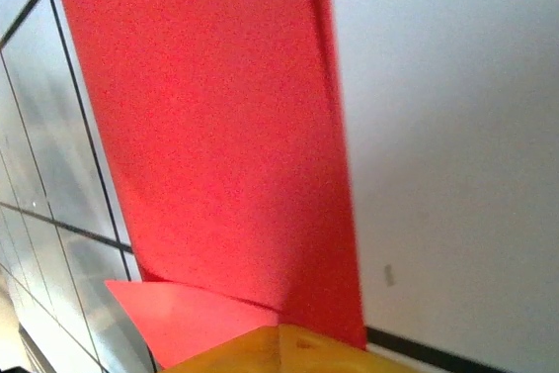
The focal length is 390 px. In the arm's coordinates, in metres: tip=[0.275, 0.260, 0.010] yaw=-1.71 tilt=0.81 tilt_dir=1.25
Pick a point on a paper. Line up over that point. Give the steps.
Paper: at (222, 138)
Going straight down, the gripper lands at: (285, 341)
Gap right in the image ~ -0.016 m
Gap up in the image ~ 0.047 m
Image right, in the arm's axes = (cos(yaw), sin(yaw)) = (cos(-1.71), sin(-1.71)) = (-0.139, -0.990)
Image up, in the arm's axes = (-sin(yaw), cos(yaw)) = (0.990, -0.139)
Move = gap right * image right + gap up * image up = -0.016 * (-0.139, -0.990) + 0.047 * (0.990, -0.139) = (0.049, 0.009) m
Goal = tip + move = (0.275, 0.260) + (0.049, 0.009) = (0.324, 0.269) m
Distance to move = sqrt(0.049**2 + 0.009**2) = 0.050 m
Lined up already (within 0.02 m)? 0.050 >= 0.02, so no
